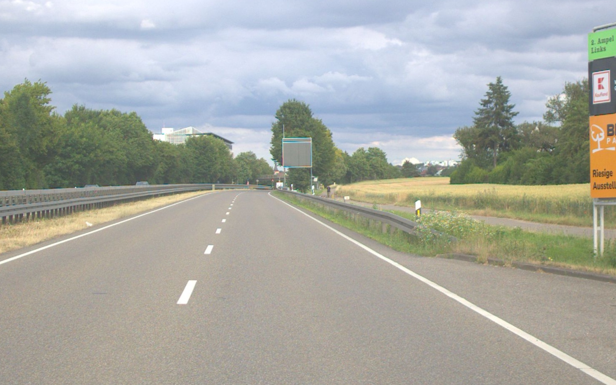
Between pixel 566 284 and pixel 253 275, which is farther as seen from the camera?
pixel 253 275

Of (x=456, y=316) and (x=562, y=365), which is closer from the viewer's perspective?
(x=562, y=365)

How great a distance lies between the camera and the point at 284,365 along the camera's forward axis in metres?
12.1

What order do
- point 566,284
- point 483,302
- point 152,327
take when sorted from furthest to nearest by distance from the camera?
point 566,284 → point 483,302 → point 152,327

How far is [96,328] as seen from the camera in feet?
48.3

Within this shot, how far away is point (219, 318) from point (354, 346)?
2960 mm

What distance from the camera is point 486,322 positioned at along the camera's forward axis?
51.5 feet

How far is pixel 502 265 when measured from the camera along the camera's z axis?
25323 millimetres

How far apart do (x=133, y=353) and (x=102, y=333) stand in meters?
1.90

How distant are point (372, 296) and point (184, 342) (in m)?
6.17

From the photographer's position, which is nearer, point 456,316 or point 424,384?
point 424,384

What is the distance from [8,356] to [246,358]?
2.06 metres

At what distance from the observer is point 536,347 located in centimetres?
1343

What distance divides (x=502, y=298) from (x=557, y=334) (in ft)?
14.4

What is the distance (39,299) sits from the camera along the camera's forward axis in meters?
18.3

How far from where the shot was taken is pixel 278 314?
54.1 feet

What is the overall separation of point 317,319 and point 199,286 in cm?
445

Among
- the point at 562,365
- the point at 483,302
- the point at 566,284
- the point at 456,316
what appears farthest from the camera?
the point at 566,284

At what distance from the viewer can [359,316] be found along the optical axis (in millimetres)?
16270

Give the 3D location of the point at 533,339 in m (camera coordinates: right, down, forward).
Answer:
(2.21, 1.43, 14.11)

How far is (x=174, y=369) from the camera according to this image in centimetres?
1177

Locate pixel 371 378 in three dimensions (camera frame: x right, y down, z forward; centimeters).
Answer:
(50, 144, 1122)

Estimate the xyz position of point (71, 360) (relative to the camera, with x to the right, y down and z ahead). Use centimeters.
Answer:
(-201, 142, 1217)
